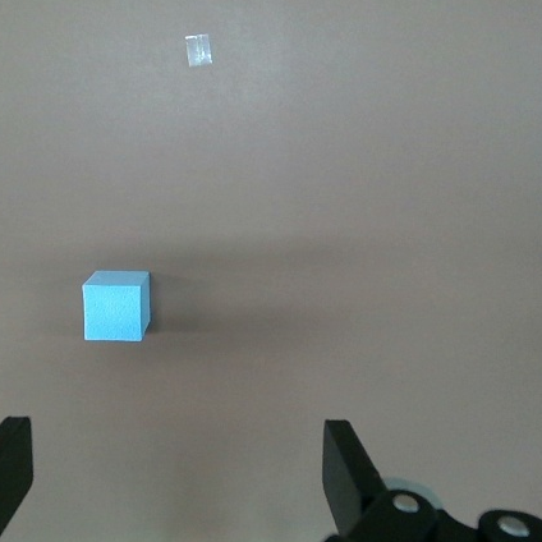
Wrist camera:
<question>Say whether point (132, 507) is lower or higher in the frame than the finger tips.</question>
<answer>Point (132, 507) is lower in the frame.</answer>
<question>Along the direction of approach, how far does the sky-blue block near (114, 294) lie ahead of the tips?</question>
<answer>33.7cm from the fingertips.</answer>
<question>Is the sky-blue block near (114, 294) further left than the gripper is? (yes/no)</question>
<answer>yes</answer>
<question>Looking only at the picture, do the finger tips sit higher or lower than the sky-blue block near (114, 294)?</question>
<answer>In the picture, the finger tips appear lower than the sky-blue block near (114, 294).</answer>
